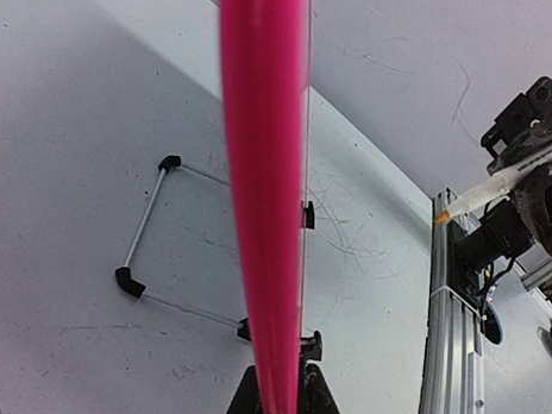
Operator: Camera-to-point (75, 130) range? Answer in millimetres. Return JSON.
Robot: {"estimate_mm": 334}
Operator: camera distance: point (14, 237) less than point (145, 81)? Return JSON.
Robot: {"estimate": true}
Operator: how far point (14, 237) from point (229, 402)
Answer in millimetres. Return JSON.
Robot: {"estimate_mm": 191}
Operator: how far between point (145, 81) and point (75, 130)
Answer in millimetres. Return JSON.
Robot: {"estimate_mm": 136}
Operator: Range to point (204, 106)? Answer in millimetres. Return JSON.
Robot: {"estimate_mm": 486}
